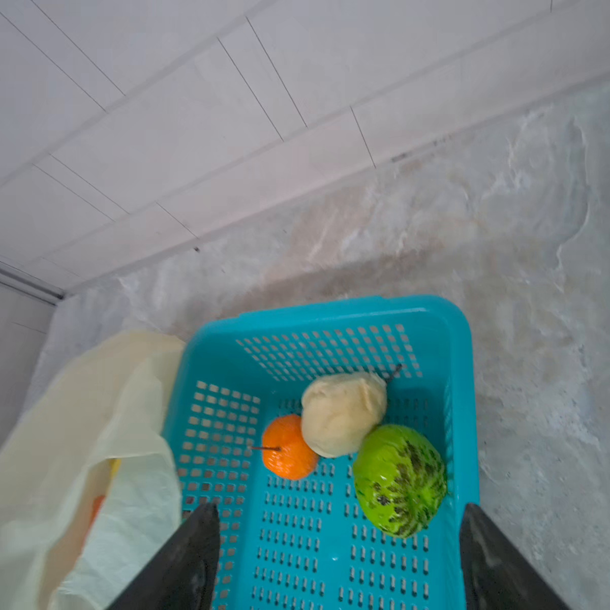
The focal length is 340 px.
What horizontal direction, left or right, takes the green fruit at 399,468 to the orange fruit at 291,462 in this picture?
Left
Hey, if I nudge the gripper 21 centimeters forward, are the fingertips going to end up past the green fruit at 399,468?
Yes
